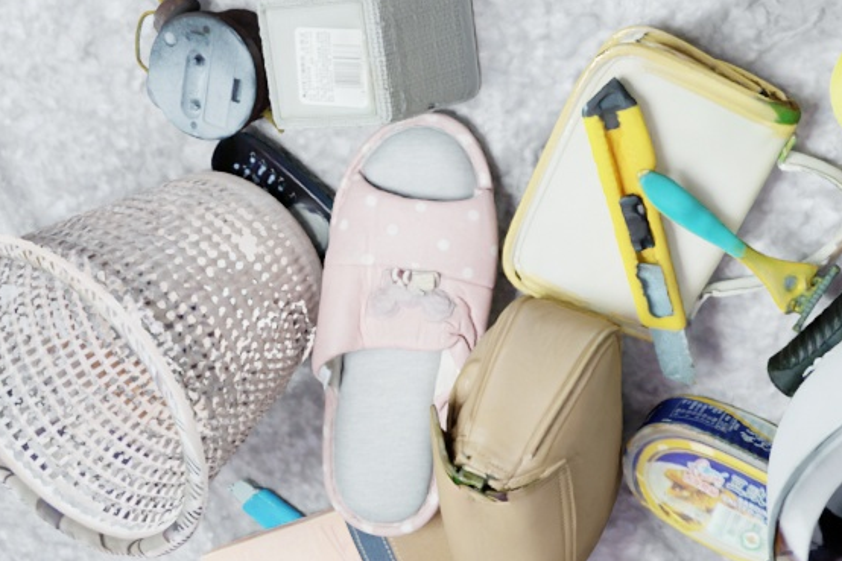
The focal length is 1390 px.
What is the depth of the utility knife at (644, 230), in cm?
77.7
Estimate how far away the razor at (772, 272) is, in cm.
76.2
